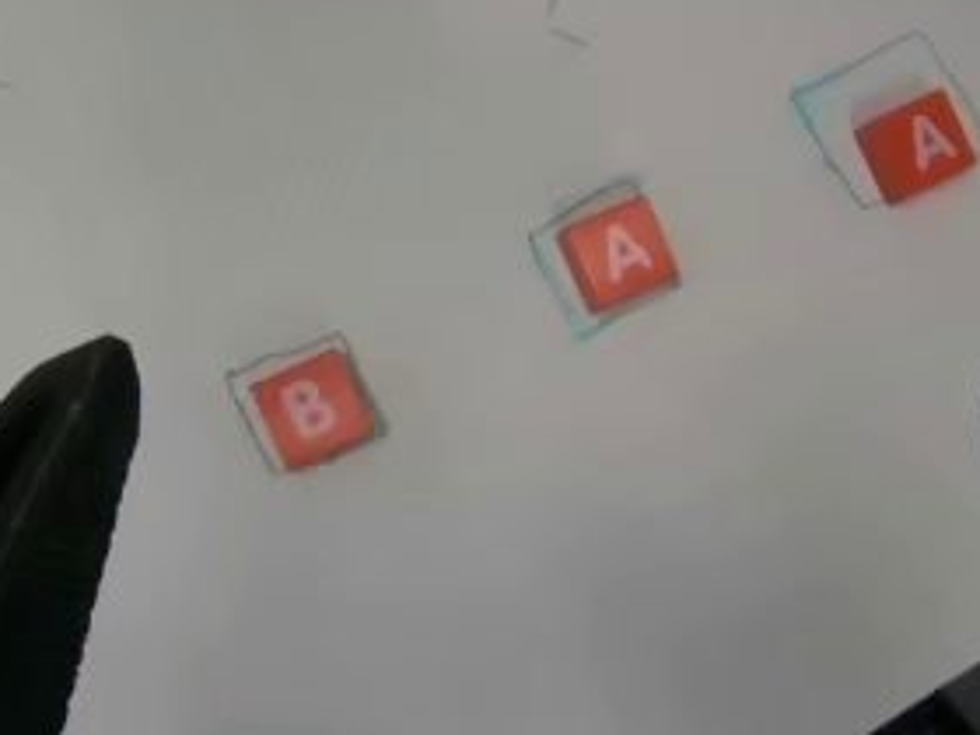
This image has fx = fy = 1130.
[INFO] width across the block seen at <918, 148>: 0.03 m
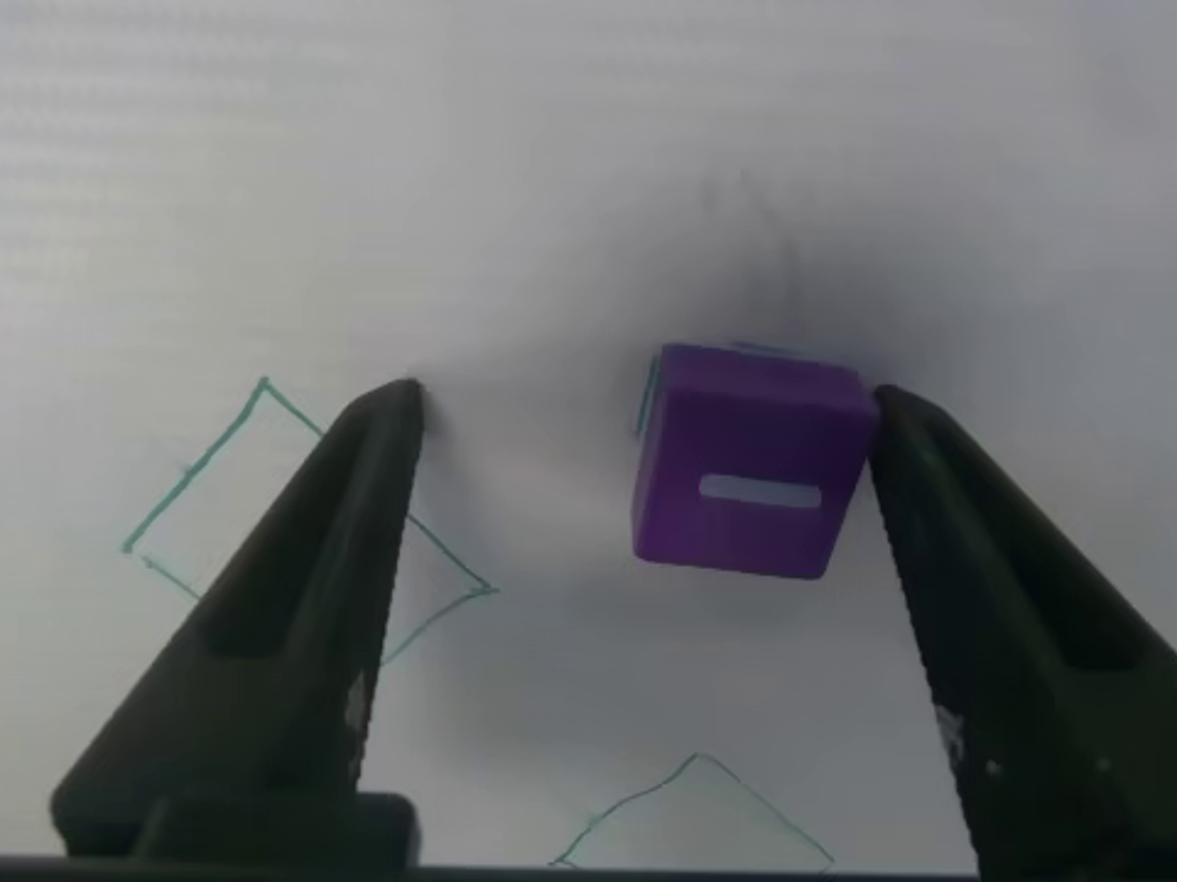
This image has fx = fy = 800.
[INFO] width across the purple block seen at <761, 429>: 0.03 m
